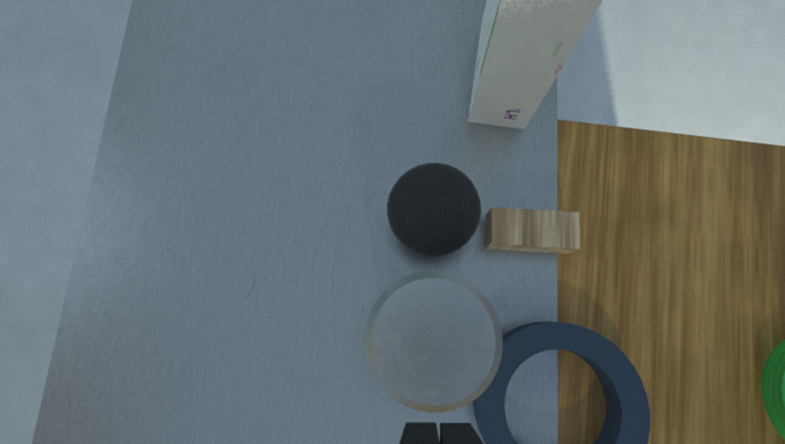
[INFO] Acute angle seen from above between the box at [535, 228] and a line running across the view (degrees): 4°
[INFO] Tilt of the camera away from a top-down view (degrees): 12°
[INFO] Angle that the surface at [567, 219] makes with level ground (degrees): 0°
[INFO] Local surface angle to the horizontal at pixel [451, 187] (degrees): 23°
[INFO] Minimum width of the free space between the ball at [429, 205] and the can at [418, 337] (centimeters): 1.8 cm
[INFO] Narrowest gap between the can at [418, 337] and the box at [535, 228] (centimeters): 4.3 cm
